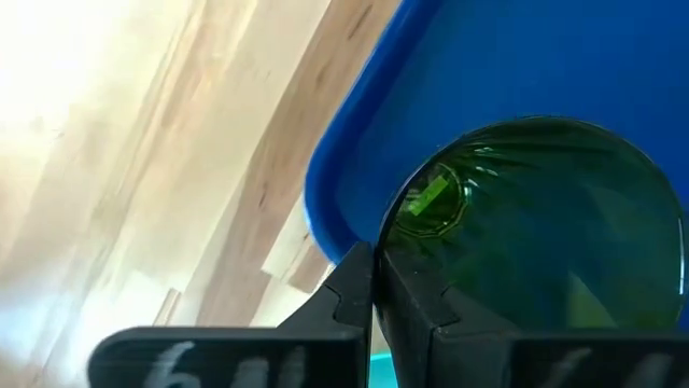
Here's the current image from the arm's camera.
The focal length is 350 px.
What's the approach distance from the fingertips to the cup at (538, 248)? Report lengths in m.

0.014 metres.

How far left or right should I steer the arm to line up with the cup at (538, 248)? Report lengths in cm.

Right by 5.9 centimetres.

